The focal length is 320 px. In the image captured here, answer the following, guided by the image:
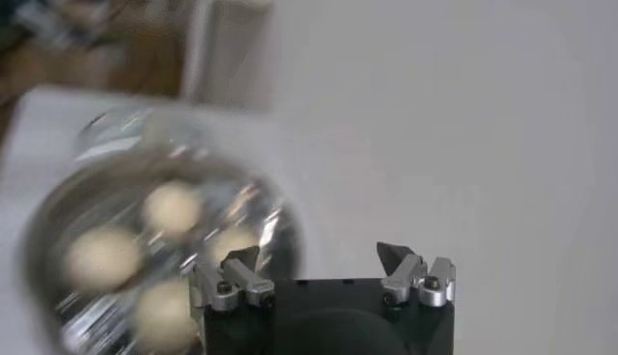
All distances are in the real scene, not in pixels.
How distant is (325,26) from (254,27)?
459 mm

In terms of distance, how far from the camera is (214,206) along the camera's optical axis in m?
0.501

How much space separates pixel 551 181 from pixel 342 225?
40.8 cm

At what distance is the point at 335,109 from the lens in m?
0.711

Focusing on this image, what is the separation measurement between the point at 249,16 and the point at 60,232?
994mm

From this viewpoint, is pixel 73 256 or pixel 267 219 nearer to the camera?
pixel 73 256

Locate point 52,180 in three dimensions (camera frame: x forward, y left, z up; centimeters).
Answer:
(60.0, 49.3, 0.5)

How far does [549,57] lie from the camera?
14.05 inches

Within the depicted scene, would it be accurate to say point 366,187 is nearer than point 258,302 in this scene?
No

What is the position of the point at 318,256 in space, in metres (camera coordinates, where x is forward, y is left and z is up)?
(0.720, -0.016, -0.165)

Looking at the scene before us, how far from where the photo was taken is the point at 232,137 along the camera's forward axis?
88.2cm

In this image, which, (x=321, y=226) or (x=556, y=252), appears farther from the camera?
(x=321, y=226)

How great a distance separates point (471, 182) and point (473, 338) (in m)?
0.215

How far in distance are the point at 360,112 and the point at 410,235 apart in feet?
0.857

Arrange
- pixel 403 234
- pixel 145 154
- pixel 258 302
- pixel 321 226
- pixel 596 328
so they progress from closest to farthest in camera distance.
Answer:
pixel 258 302 < pixel 596 328 < pixel 145 154 < pixel 403 234 < pixel 321 226

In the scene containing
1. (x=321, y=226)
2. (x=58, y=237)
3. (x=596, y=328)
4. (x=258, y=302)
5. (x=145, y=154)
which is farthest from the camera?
(x=321, y=226)

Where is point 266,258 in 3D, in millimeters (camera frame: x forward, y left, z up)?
(453, 64, -106)

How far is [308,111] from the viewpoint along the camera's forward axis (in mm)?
809

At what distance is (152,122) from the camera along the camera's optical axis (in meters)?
0.793

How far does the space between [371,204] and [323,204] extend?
163 mm

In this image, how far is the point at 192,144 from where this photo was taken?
800 millimetres

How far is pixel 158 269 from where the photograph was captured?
0.407m

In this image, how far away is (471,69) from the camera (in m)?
0.432
